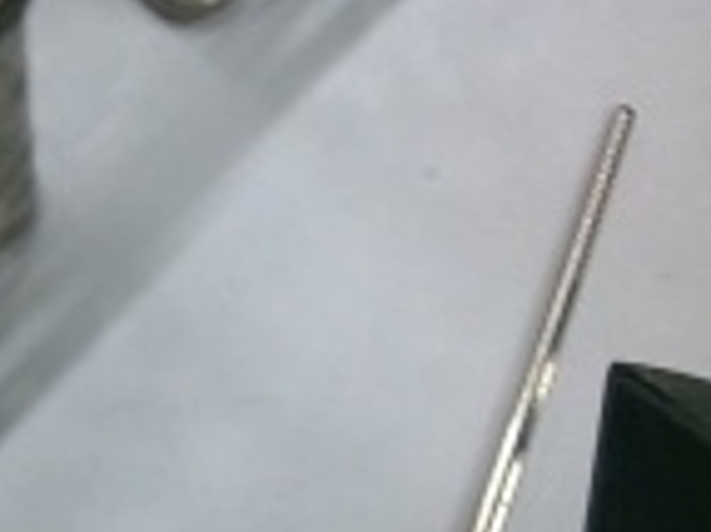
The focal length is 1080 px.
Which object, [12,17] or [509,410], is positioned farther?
[509,410]

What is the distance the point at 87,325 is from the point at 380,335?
2.21 inches

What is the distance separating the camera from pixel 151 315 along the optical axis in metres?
0.203

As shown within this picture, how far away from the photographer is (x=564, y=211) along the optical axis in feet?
0.752

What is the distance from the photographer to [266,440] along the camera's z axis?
0.658 ft

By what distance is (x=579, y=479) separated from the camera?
0.695ft

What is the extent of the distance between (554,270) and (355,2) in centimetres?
6.9

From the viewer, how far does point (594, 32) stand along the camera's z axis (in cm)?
24.4

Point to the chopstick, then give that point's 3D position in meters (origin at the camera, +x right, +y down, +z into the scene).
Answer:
(494,504), at (0.025, 0.045, 0.207)

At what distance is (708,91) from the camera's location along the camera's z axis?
24.5cm

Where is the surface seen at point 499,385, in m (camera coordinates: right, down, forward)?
(0.026, 0.023, 0.214)

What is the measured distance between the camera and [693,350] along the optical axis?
22.5cm

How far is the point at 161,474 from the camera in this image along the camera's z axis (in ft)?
0.637

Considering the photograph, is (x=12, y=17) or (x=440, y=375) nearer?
(x=12, y=17)

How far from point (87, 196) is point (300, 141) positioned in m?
0.044

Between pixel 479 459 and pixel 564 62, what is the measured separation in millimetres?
86

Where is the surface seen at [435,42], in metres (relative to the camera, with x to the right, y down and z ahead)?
(0.015, -0.046, 0.235)
